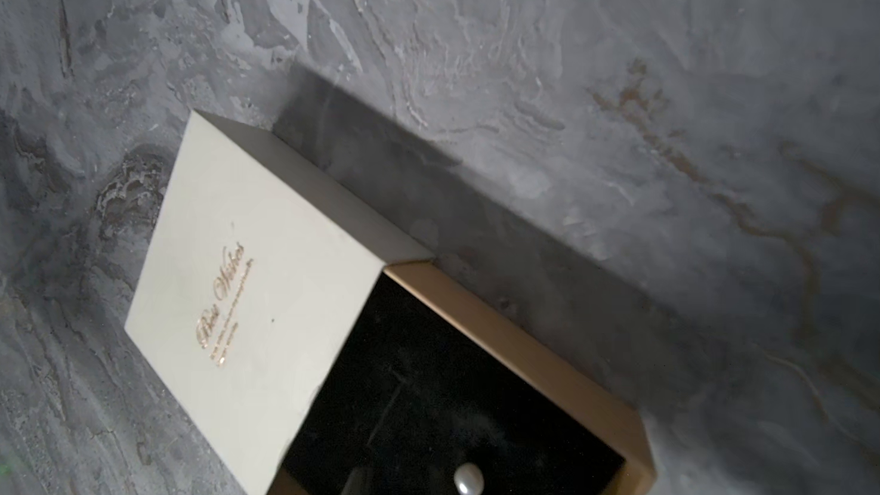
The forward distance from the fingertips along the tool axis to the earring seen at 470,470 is 1.3cm.
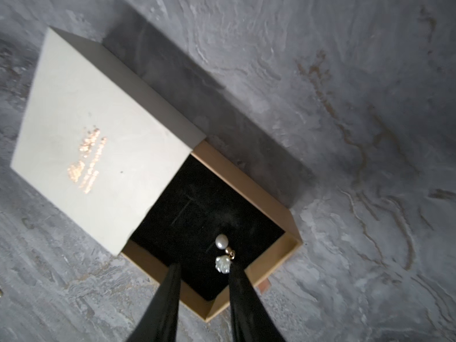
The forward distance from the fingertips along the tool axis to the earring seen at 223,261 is 2.6cm.
